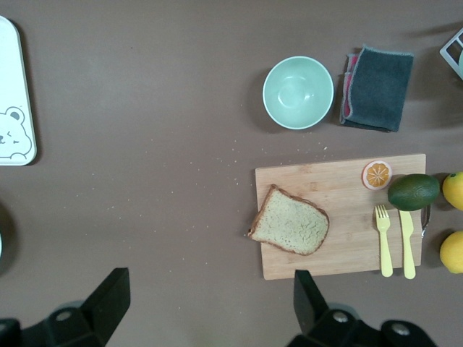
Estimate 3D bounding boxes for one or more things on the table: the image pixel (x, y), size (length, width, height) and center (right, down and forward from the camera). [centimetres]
- folded teal cloth: [375, 82], [14.1, 11.6, 4.4], [26.1, -15.2, 50.1] cm
- mint green bowl: [298, 92], [11.7, 11.5, 5.3], [11.4, -14.1, 50.0] cm

